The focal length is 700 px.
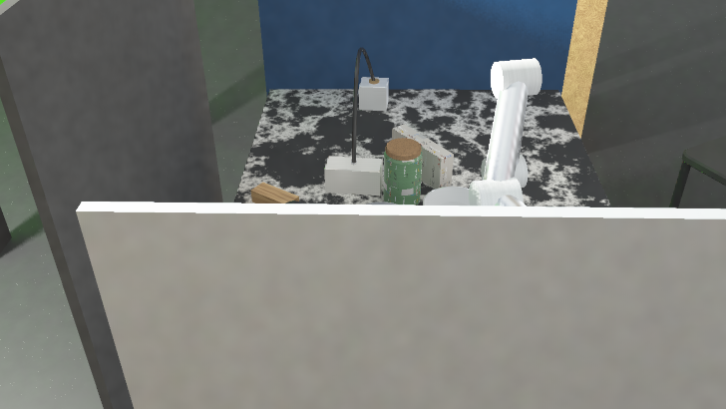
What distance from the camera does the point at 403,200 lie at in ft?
5.10

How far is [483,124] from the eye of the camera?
1903 mm

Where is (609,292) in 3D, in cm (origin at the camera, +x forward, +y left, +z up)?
(84.5, -29.3, -10.5)

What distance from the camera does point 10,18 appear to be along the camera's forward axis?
3.284ft

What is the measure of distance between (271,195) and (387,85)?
55.8 centimetres

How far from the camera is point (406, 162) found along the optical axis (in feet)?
4.93

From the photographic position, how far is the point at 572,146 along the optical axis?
70.98 inches

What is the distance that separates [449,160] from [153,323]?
0.88 m

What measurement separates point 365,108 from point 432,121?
0.633 feet

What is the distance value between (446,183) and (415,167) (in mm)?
143

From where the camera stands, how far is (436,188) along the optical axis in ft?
5.36

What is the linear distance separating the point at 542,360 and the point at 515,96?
0.48 meters

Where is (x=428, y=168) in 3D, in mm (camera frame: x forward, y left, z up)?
(1633, -151, 84)

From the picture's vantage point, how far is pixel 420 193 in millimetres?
1581

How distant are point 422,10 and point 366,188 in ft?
2.04

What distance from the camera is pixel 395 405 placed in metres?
0.97

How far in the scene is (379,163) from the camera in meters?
1.61

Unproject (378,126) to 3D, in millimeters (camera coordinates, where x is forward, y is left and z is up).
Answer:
(1900, -41, 211)
